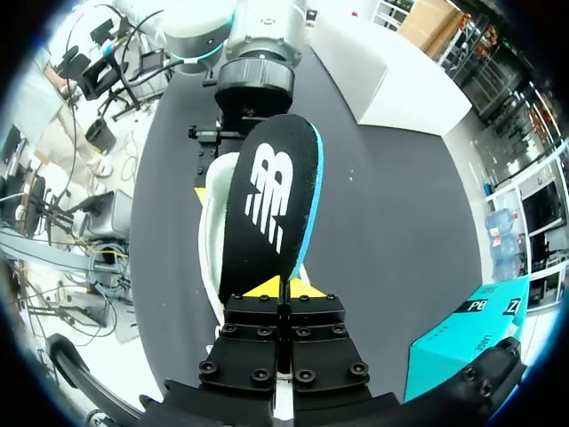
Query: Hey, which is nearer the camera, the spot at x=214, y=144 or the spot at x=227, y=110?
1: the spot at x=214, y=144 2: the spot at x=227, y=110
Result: 2
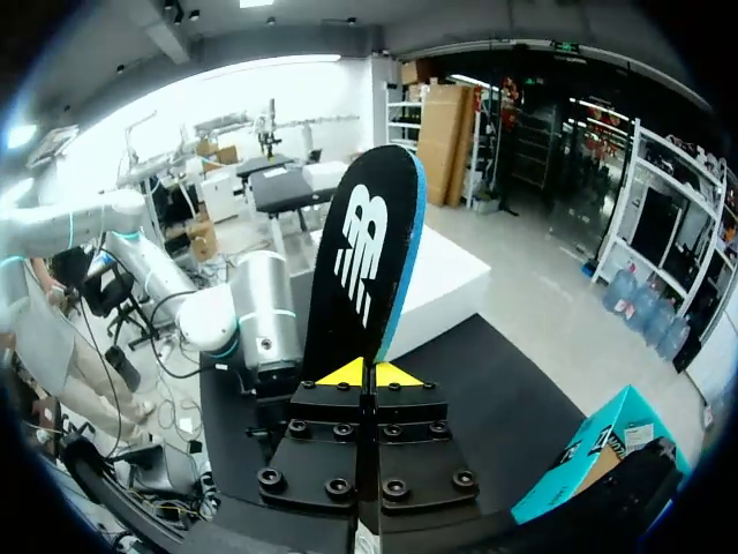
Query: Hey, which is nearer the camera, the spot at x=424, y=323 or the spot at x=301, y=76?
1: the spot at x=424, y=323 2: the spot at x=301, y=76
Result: 1
